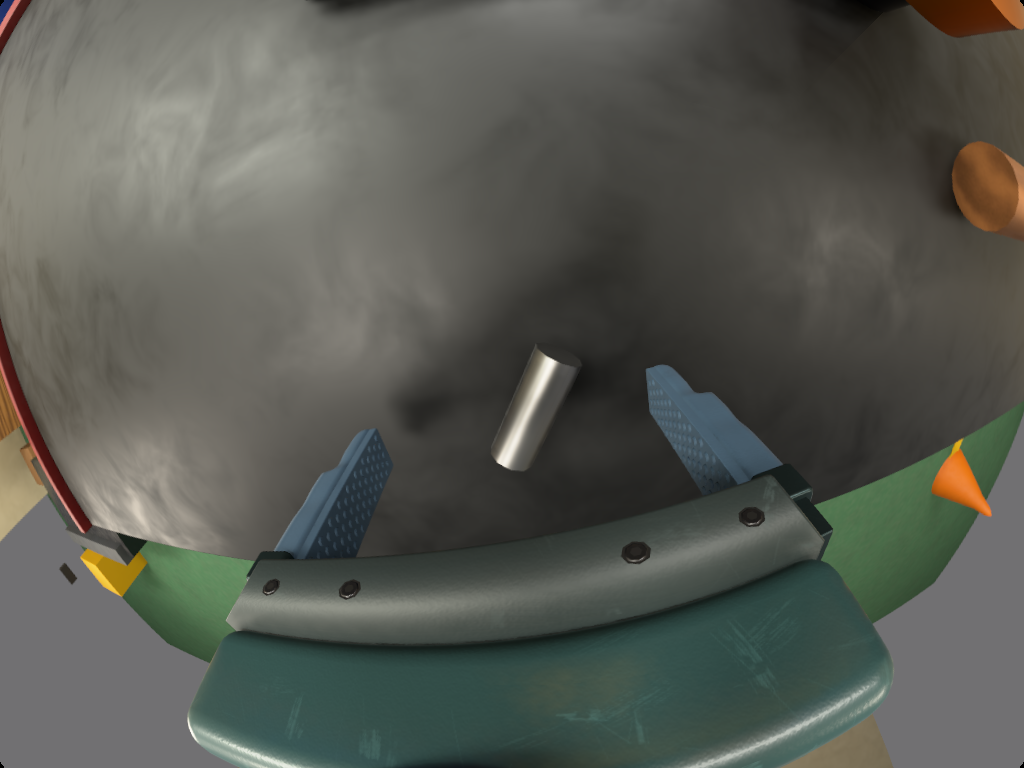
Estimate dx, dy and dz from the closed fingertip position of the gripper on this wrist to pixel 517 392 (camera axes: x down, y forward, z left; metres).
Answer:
(-0.011, 0.002, -0.002)

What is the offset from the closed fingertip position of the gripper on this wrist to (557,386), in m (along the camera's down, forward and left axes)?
(-0.014, -0.007, -0.017)

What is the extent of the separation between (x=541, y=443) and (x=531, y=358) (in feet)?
0.122

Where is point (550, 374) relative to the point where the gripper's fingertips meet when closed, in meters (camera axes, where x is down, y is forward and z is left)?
(-0.018, -0.009, -0.014)

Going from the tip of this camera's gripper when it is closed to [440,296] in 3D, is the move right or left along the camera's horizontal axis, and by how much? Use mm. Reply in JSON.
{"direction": "left", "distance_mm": 29}

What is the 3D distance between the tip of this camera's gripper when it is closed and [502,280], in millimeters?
56

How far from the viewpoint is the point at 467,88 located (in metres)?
0.115

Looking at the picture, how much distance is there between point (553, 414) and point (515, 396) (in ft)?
0.056

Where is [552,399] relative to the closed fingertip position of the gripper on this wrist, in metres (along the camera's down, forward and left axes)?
(-0.009, -0.005, -0.016)

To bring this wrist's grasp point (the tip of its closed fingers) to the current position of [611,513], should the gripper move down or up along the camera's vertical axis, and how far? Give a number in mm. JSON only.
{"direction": "down", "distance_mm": 56}

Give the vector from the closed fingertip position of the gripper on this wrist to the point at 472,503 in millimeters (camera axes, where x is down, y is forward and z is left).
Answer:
(48, 43, 21)

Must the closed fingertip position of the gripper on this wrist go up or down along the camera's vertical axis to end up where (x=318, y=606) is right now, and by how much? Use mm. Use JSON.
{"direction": "down", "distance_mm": 26}

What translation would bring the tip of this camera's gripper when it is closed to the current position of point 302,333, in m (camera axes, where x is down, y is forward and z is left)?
(-0.038, 0.006, 0.097)

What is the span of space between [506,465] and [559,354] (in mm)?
52

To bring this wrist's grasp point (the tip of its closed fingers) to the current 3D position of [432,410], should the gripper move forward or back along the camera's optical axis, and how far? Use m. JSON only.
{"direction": "forward", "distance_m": 0.021}

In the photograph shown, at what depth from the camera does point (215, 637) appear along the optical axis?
2.307m

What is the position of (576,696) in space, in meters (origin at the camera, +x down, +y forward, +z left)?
(0.037, 0.035, -0.008)

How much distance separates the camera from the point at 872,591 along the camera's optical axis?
5.857 feet

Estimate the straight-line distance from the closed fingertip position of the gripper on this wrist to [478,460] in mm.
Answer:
42

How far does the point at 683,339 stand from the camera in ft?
0.508
